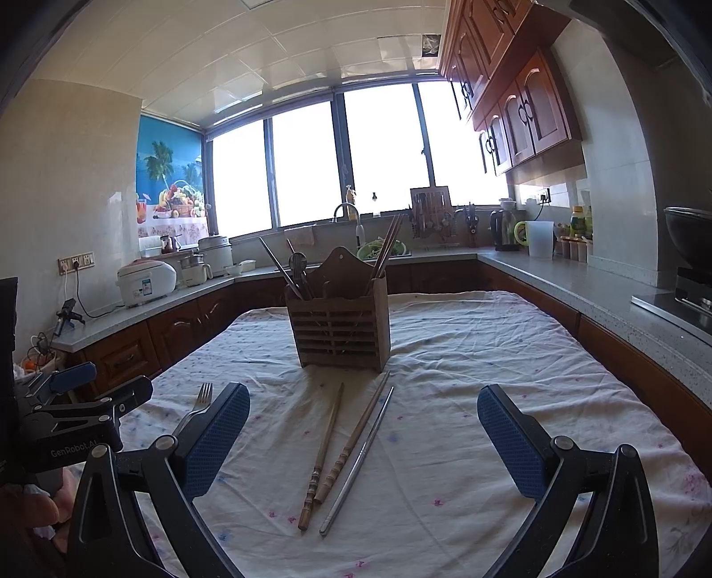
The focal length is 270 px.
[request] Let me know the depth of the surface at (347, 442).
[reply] 26.2 cm.
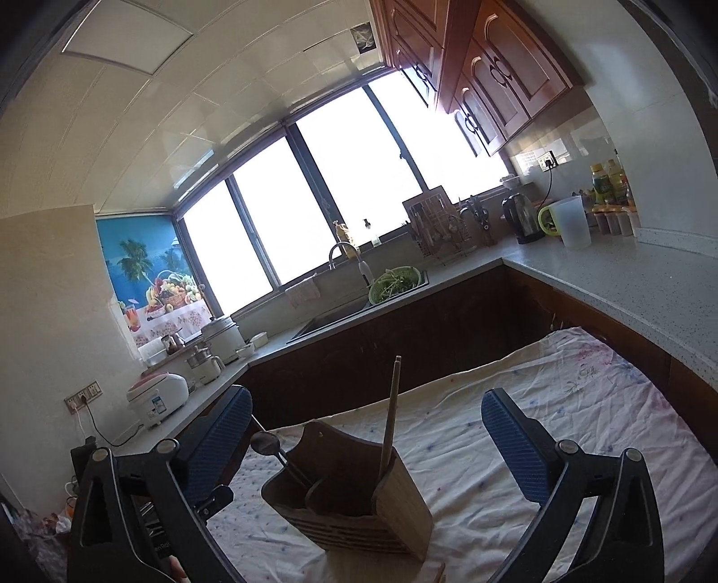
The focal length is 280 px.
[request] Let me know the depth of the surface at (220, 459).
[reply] 7.7 cm.
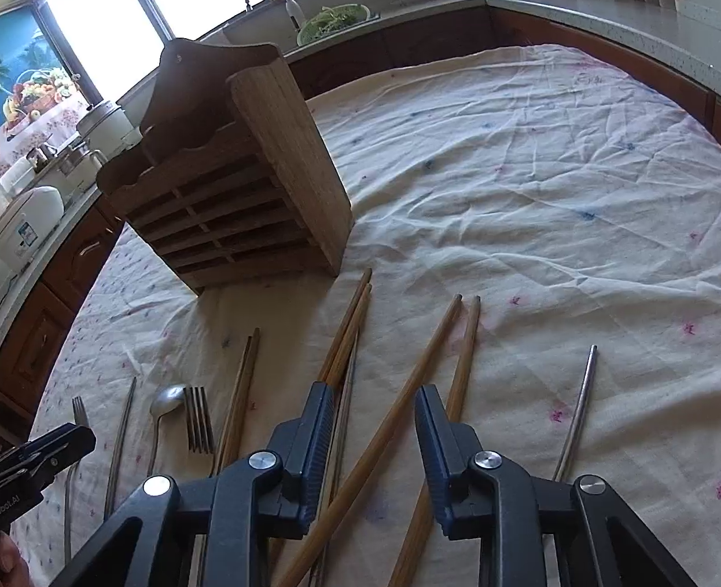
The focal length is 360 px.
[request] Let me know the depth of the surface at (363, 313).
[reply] 20.1 cm.
